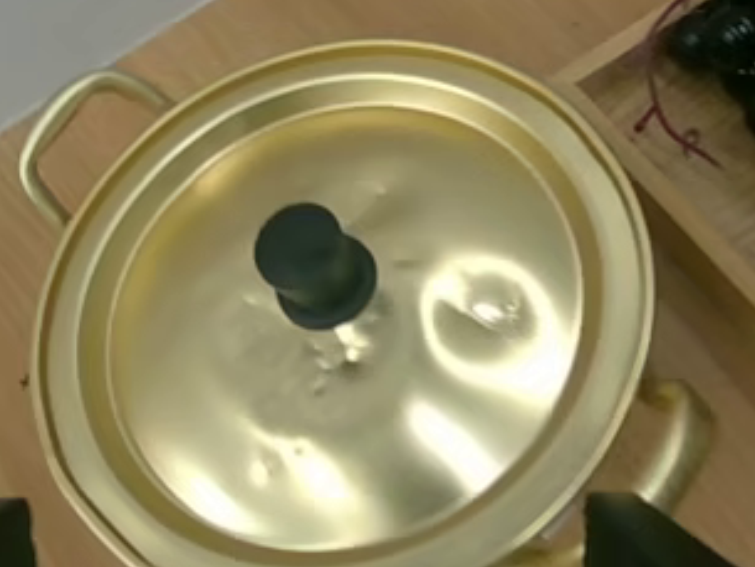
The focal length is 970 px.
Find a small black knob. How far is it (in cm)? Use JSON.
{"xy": [315, 263], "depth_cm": 23.4}
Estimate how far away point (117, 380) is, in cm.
26.7
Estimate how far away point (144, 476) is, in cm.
25.1
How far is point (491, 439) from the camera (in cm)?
23.3
